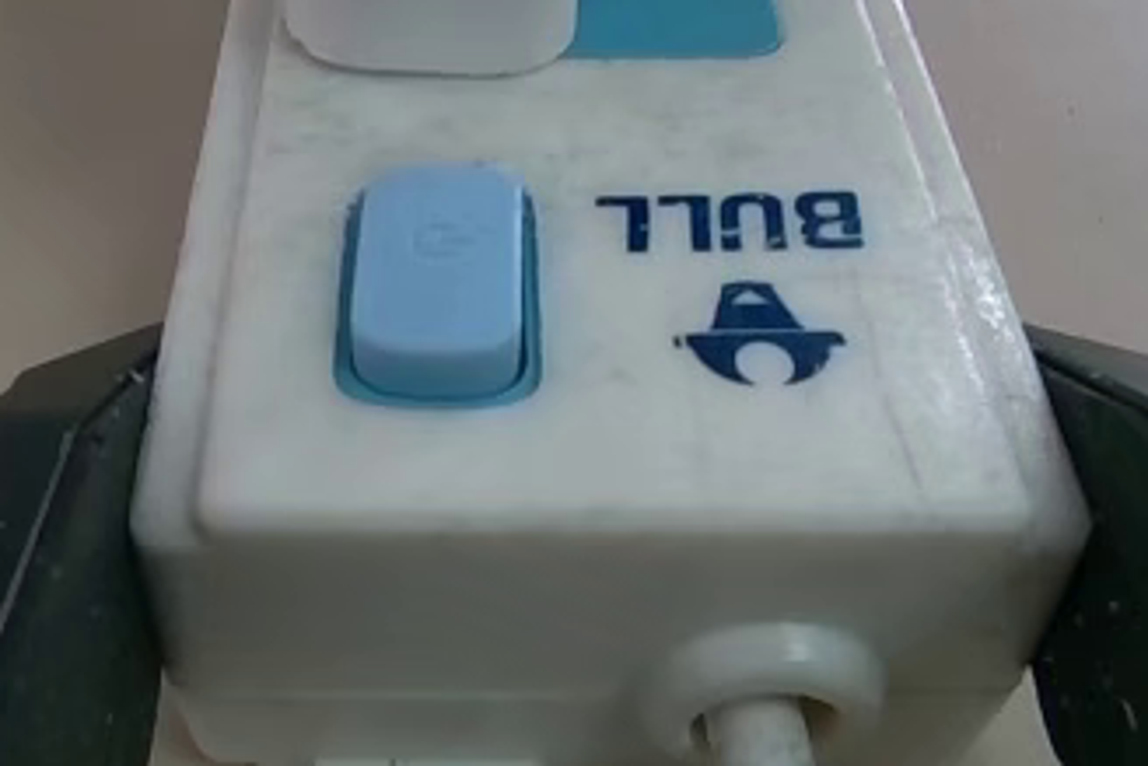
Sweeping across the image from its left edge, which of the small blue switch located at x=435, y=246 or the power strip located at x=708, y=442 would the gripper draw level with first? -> the small blue switch
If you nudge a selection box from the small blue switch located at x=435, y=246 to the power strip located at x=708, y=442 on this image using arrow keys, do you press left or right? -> right
